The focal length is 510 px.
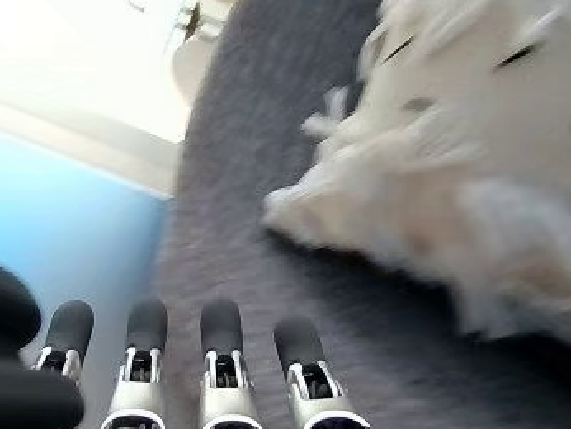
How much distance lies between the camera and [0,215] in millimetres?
708

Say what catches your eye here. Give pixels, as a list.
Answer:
- cushion [535, 124]

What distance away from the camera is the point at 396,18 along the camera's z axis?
14.12 inches

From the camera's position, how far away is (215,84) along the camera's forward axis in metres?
0.488

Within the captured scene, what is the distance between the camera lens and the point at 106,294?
75.9cm
